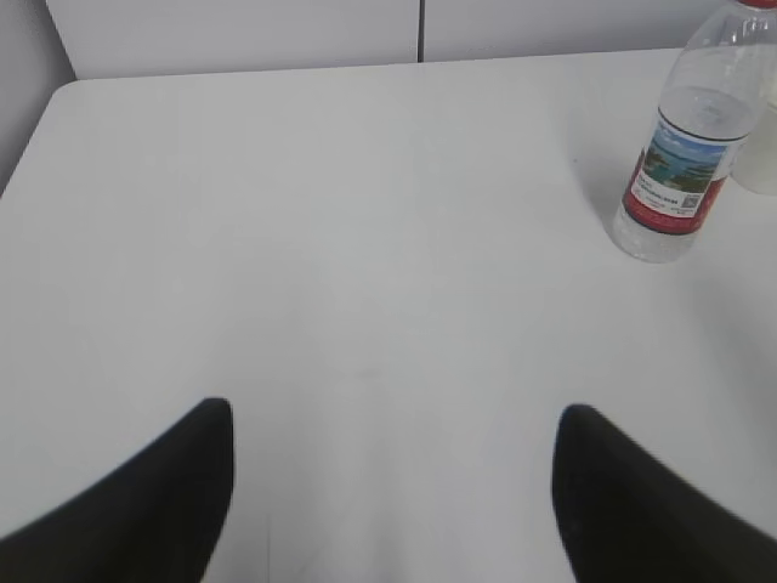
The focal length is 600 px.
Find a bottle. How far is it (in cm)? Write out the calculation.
Pixel: (716, 90)
Edges: (660, 105), (741, 146)
Size in the image = sqrt((741 - 660)^2 + (146 - 105)^2) = 91 px
Physical size ≈ 5.7 cm
Distance from the camera = focal length * physical size / size in the image = 600 * 5.7 / 91 = 37.6 cm
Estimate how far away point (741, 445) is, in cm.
36.5
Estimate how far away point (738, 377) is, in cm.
40.0
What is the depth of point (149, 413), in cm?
38.5
